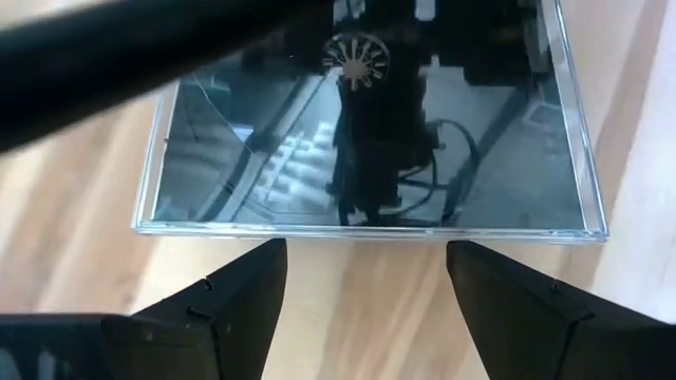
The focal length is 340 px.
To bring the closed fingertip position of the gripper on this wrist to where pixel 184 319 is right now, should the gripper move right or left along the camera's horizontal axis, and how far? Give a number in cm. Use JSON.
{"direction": "left", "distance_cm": 3.7}

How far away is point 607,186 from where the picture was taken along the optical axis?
0.536 feet

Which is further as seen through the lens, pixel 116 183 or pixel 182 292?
pixel 116 183

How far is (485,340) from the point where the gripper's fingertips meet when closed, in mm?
40

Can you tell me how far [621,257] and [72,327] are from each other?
0.20 meters

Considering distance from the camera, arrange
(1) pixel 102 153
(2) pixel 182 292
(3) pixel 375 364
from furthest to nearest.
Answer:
(1) pixel 102 153, (3) pixel 375 364, (2) pixel 182 292

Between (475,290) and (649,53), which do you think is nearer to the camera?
(475,290)

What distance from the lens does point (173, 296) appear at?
0.216 ft

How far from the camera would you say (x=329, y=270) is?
6.52 inches

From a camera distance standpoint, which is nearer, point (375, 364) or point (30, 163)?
point (375, 364)

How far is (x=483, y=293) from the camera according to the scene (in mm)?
85

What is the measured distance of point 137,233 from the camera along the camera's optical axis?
17.4 centimetres

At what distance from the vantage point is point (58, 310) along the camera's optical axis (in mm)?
170

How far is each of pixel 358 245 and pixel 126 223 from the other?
0.12m

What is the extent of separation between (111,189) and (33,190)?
0.143 ft

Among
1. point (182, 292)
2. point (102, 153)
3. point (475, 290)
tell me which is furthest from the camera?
point (102, 153)

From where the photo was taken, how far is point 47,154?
183 mm

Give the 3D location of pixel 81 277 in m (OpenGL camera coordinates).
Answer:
(-0.132, -0.043, -0.172)

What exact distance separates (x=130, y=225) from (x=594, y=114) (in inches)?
9.48

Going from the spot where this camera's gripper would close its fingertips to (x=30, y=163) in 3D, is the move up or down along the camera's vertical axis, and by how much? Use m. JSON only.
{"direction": "up", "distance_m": 0.035}

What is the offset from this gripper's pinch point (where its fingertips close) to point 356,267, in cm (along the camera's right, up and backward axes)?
(-0.3, -1.7, -5.6)

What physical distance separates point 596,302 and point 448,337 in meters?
0.10

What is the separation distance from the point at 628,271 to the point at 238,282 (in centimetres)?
17.8

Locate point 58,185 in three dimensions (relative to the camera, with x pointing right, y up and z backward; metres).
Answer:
(-0.150, 0.004, -0.180)

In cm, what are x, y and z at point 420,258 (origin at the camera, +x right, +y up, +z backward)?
(3.8, -3.1, -16.4)

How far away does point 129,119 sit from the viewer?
7.23 inches

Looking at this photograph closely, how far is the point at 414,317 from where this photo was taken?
0.526 feet
